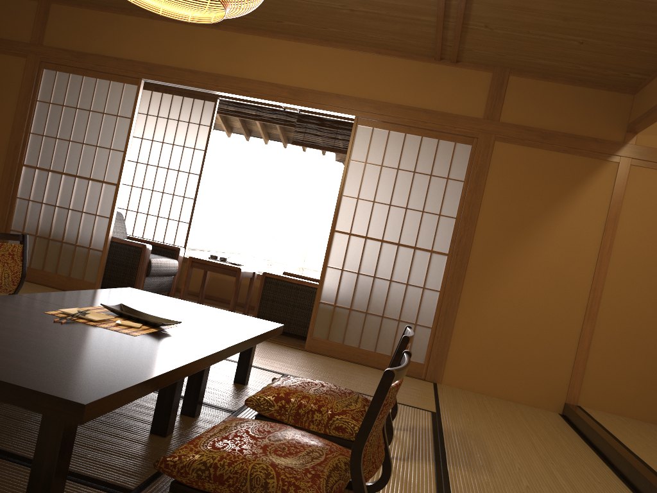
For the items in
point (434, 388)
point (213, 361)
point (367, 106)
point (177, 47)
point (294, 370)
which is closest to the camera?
point (213, 361)

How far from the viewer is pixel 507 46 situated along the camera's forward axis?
13.1ft

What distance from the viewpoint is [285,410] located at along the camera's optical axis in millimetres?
2546

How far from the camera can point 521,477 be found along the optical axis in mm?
2633

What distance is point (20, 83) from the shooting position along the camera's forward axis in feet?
16.7

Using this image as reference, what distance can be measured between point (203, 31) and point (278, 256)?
8074 mm

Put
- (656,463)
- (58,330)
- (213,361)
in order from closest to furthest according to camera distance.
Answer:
(58,330)
(213,361)
(656,463)

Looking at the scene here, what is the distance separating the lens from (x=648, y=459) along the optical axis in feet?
10.2

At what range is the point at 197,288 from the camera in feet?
21.5

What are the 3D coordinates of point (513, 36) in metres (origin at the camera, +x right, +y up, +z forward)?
(1.24, 1.48, 3.81)

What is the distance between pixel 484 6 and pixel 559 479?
2717 mm

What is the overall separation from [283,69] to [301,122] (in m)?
1.76

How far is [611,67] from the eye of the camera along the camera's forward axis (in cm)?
396

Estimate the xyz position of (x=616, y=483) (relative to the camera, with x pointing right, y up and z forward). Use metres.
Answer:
(1.45, -1.13, 2.87)

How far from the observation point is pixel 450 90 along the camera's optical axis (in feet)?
14.7

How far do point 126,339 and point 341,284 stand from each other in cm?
528

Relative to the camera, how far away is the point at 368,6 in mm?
3832

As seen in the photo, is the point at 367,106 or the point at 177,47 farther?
the point at 177,47

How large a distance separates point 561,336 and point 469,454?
73.4 inches

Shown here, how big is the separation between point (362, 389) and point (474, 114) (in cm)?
230

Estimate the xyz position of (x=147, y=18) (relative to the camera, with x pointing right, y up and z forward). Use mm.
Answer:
(-1561, 2062, 4898)

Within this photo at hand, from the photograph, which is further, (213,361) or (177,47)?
(177,47)
